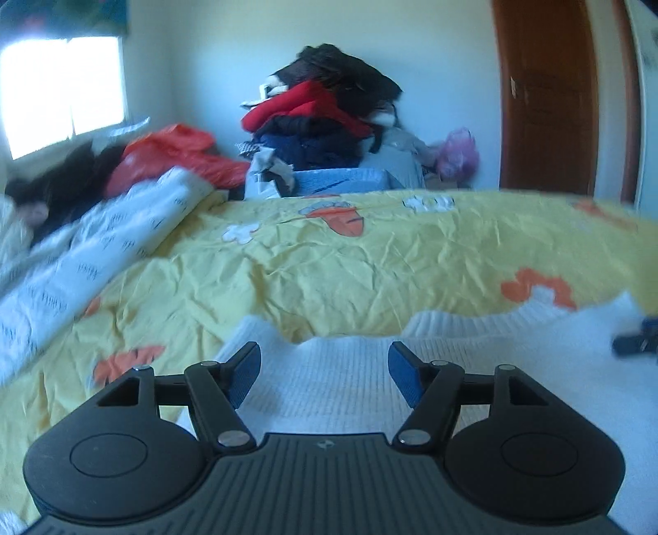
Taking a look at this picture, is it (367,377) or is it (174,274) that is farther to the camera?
(174,274)

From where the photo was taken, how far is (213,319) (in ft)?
0.936

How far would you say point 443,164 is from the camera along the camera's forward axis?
5.724 ft

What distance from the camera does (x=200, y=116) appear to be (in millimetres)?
2220

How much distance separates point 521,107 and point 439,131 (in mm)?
672

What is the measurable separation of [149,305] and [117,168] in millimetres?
668

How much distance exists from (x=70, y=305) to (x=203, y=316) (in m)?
0.190

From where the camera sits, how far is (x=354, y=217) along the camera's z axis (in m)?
0.468

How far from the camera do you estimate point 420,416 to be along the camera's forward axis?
0.069m

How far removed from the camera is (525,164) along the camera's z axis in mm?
1805

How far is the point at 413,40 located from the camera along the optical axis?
160.7 cm

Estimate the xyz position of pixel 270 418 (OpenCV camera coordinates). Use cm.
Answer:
(-3.2, 8.6, 17.3)

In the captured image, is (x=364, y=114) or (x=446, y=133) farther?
(x=446, y=133)

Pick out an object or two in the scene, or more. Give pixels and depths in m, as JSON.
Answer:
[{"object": "white printed quilt", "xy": [103, 247], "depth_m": 0.353}, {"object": "white ribbed knit sweater", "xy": [350, 379], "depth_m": 0.194}, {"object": "yellow flowered bedspread", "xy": [370, 264], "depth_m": 0.359}]

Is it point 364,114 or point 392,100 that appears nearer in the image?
point 364,114

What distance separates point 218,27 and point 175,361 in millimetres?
2690

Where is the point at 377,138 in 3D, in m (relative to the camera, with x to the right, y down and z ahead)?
(0.305, -0.791, 1.624)

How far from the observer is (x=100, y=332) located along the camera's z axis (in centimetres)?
27.7
